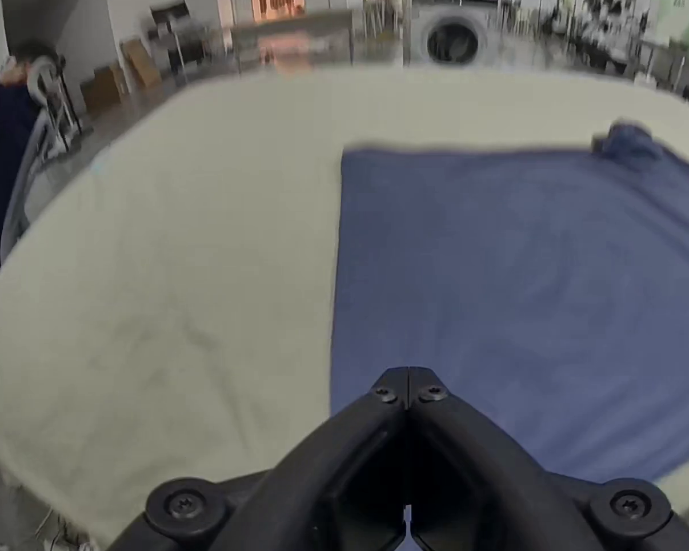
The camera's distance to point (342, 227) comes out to 34 cm.
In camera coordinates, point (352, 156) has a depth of 44 cm.
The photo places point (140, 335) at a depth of 27 cm.
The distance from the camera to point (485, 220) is 33 cm.
